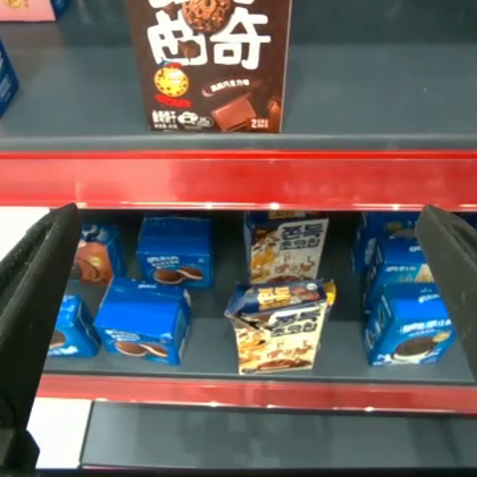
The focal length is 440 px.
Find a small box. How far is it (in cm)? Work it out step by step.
Location: (175, 239)
Edge pixels: (138, 252), (211, 252)
Size in the image = 211 - 138 = 73 px
Physical size ≈ 10.1 cm
Distance from the camera = focal length * physical size / size in the image = 440 * 10.1 / 73 = 60.9 cm
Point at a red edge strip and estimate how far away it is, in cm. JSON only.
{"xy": [239, 392], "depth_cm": 57.0}
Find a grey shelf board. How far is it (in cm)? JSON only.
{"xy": [436, 73], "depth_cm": 31.7}
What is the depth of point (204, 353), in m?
0.583
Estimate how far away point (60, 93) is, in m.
0.290
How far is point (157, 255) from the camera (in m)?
0.602
